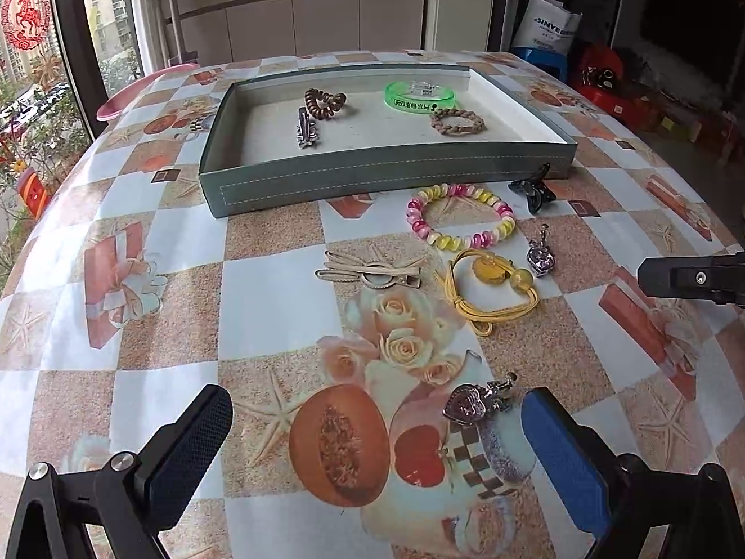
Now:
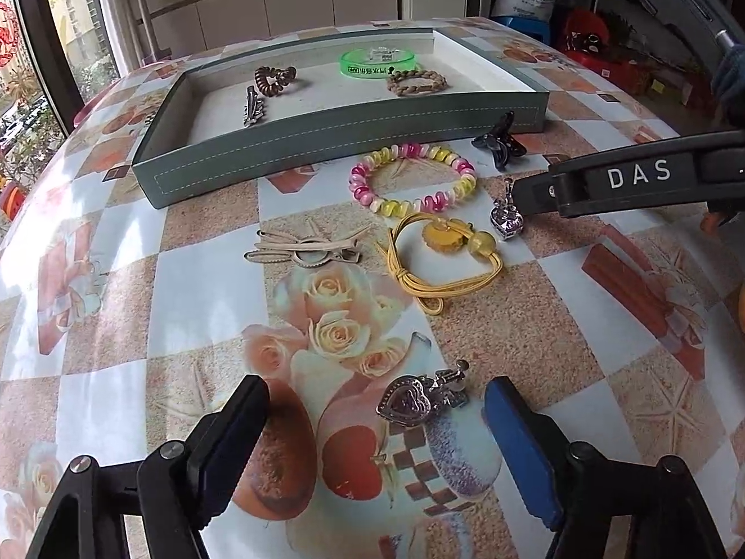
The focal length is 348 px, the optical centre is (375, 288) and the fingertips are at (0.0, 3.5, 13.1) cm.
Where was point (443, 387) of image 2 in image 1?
[495, 395]
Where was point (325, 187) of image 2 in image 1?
[383, 216]
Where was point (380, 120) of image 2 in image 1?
[431, 160]
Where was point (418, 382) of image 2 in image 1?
[475, 390]
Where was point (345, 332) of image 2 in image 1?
[411, 347]
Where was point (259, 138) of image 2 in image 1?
[323, 164]
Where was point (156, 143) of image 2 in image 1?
[214, 153]
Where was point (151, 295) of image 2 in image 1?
[219, 301]
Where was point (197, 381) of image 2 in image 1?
[273, 384]
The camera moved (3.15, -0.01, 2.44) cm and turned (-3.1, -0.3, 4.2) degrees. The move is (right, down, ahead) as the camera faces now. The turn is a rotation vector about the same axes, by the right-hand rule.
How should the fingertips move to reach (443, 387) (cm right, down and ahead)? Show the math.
Match in image 1: (495, 395)
Lens distortion: too large to triangulate
Depth ≈ 11.8 cm
Right of the camera ≈ 2.4 cm
Down from the camera ≈ 3.5 cm
Offset = (right, down, depth) - fingertips = (2.4, 3.5, 11.8) - (0.0, 3.5, 13.1) = (2.4, 0.0, -1.3) cm
Between the fingers? maybe
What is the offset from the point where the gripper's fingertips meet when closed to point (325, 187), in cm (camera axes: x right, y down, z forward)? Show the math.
Match in image 1: (383, 216)
Lens distortion: small
Without the rotation = (383, 216) rotated by (3.1, 0.3, -4.2) degrees = (379, 196)
Disparity in x = 379 - 325 = 54 px
Pixels from centre = 379 - 375 = 4 px
Depth = (focal length × move right - pixels from centre × move ahead) / disparity = (348 × 3.15 - 4 × 2.44) / 54 = (1096.2 - 9.76) / 54 = 1086.44 / 54 = 20.1 cm
Right of the camera ≈ -3.0 cm
Down from the camera ≈ -6.1 cm
Offset = (right, down, depth) - fingertips = (-3.0, -6.1, 20.1) - (0.0, 3.5, 13.1) = (-3.0, -9.6, 7.0) cm
Between the fingers? no
